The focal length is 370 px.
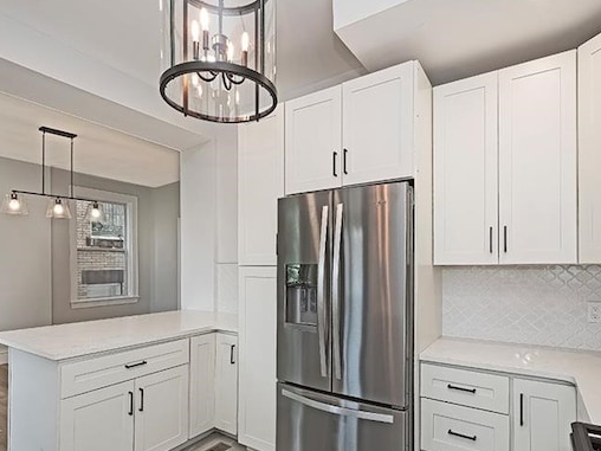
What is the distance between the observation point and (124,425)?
7.23 ft

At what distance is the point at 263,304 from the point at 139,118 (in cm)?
187

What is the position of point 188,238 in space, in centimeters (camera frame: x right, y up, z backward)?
(-117, -15, -389)

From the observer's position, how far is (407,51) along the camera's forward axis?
7.06 ft

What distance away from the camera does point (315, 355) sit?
2094 mm

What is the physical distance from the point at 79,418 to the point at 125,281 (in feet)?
15.7

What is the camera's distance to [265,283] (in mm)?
2532

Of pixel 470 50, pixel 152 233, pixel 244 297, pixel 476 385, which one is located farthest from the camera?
pixel 152 233

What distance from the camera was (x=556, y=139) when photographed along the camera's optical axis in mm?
1928

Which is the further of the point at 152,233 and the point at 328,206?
the point at 152,233

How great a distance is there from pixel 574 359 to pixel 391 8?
6.40ft

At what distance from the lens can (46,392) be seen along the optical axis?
1.96 meters

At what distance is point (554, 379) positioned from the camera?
1.63 m

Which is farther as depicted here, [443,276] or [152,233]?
[152,233]

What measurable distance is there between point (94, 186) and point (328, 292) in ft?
17.5

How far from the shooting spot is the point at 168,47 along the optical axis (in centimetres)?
138

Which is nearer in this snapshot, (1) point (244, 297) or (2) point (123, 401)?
(2) point (123, 401)

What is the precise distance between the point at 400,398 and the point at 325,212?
3.44 feet

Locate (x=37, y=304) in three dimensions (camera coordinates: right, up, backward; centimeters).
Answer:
(-378, -115, -526)

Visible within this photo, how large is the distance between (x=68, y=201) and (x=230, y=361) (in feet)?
13.3

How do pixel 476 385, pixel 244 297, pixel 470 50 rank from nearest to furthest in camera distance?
pixel 476 385
pixel 470 50
pixel 244 297

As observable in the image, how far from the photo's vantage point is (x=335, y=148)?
222cm

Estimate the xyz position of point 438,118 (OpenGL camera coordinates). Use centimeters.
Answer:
(81, 62, -224)
